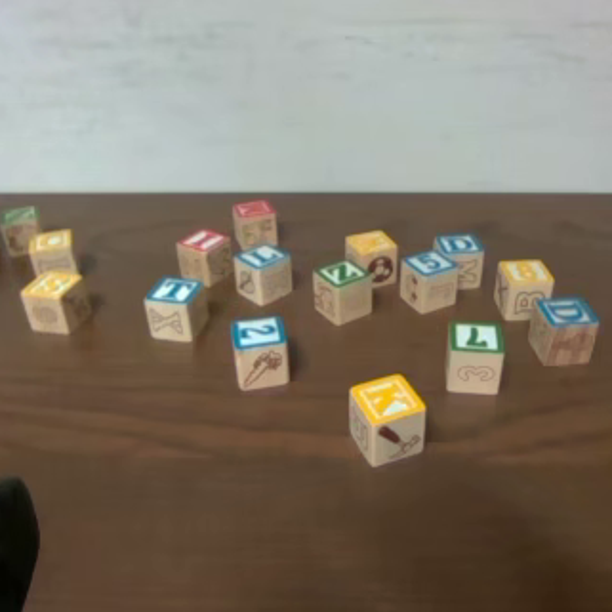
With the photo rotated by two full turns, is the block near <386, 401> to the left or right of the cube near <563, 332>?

Left

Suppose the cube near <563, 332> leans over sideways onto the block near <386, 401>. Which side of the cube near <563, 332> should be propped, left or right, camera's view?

Left

